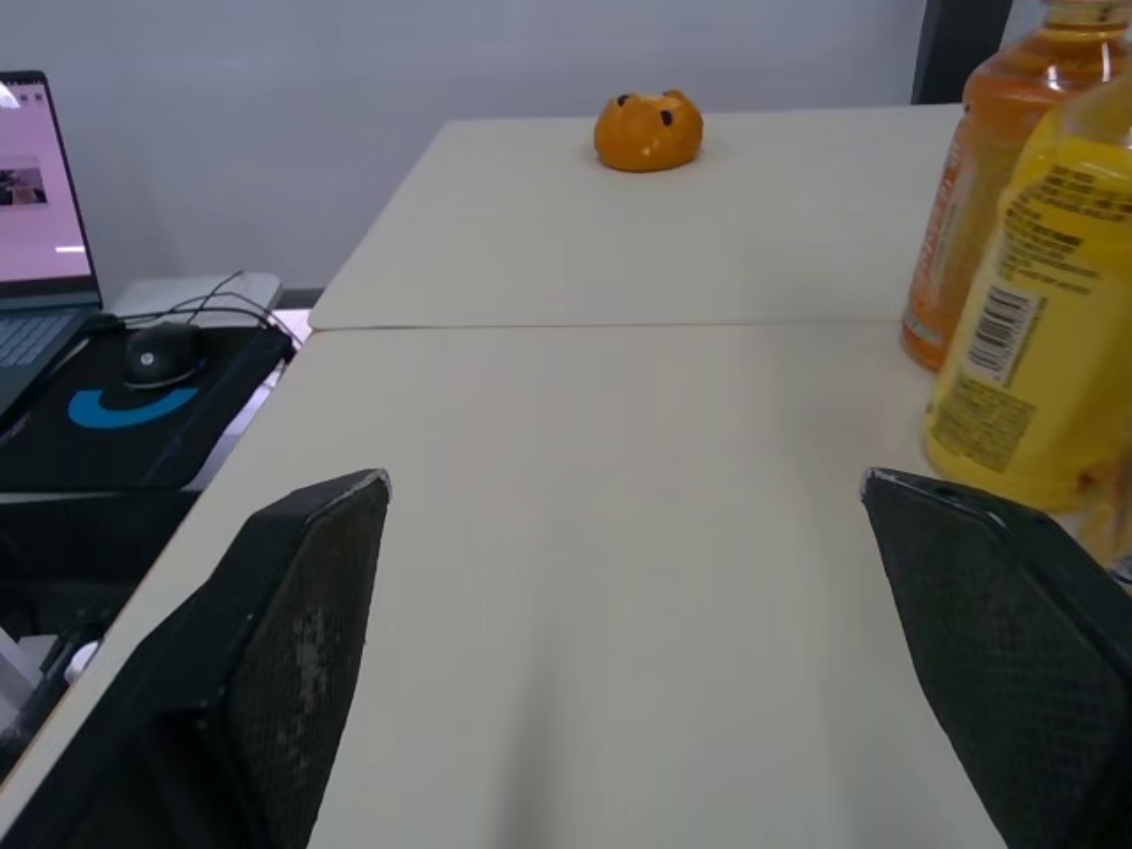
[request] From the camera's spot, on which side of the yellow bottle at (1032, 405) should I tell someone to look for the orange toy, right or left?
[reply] left
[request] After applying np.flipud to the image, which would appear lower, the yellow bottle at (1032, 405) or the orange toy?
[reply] the orange toy
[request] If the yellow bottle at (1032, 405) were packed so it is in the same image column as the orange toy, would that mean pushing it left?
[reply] yes
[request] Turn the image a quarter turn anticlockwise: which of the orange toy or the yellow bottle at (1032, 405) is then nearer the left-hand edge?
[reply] the orange toy
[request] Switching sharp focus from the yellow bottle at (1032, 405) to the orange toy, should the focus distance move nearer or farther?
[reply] farther
